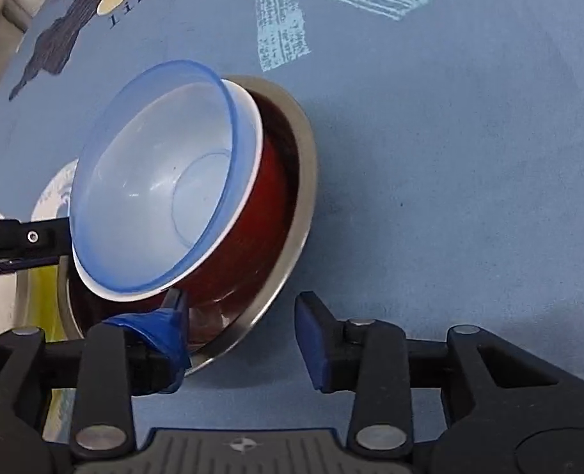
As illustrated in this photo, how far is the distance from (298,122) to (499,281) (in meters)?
0.093

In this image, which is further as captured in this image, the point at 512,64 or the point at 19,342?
the point at 512,64

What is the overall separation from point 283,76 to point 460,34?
0.347ft

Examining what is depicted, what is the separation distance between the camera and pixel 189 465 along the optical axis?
5.5 centimetres

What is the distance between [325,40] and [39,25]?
0.640 meters

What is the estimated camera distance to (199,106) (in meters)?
0.176

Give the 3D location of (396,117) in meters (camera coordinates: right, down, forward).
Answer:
(0.049, -0.055, 0.214)

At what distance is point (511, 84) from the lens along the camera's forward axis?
7.38 inches

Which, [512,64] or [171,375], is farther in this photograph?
[512,64]

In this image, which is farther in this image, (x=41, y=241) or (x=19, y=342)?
(x=41, y=241)

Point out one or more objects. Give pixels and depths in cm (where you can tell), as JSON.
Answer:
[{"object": "red bowl", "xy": [246, 239], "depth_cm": 14.8}, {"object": "steel bowl", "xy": [297, 175]}]

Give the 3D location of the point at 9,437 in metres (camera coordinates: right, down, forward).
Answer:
(-0.037, 0.028, 0.052)

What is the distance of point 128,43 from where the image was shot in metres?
0.408

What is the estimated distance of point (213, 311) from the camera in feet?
0.509

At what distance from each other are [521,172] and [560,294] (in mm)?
51

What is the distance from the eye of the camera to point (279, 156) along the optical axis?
166mm

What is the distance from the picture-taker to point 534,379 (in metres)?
0.076

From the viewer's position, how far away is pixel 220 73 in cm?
30.0
